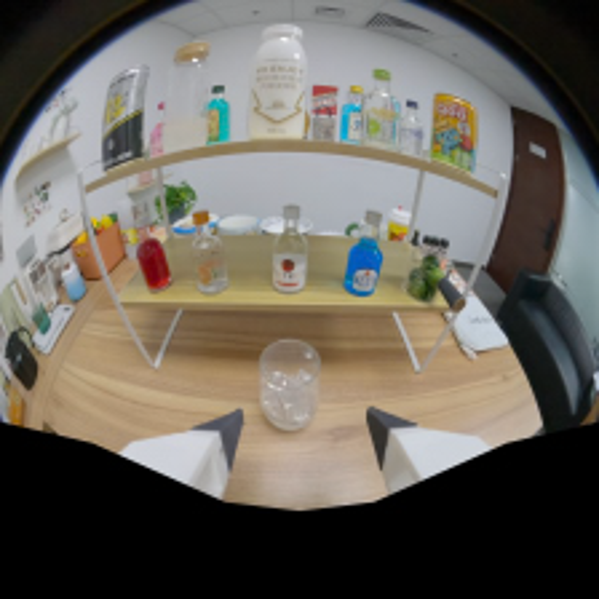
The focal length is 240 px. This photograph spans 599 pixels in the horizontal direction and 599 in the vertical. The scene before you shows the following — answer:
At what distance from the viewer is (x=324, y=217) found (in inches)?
79.11

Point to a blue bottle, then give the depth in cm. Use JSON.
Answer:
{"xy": [362, 260], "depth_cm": 24.6}

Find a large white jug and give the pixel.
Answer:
(279, 84)

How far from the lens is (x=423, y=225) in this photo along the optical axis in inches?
80.26

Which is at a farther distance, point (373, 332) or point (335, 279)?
point (373, 332)

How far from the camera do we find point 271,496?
0.212m

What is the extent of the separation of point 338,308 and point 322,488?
232 millimetres

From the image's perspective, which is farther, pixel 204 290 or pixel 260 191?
pixel 260 191

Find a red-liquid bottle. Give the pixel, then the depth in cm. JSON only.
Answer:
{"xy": [153, 255], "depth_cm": 23.9}

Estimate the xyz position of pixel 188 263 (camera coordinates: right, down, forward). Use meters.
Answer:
(-0.169, -0.058, 0.324)

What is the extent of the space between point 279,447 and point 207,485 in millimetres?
241

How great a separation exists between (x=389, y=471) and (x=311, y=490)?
0.708 ft

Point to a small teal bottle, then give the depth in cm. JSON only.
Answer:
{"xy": [217, 113], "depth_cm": 21.5}

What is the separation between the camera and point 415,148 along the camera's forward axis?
0.240 m

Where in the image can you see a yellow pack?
(455, 129)

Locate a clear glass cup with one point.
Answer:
(290, 383)

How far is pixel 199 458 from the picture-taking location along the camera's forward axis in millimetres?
66

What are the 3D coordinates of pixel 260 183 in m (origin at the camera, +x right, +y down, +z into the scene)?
(-0.330, -1.003, 1.787)

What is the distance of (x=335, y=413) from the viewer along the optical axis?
1.032ft

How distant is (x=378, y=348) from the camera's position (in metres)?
0.415

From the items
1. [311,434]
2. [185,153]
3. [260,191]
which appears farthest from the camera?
[260,191]

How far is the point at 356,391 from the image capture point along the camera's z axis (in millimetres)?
343

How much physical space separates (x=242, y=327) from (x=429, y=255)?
13.80 inches
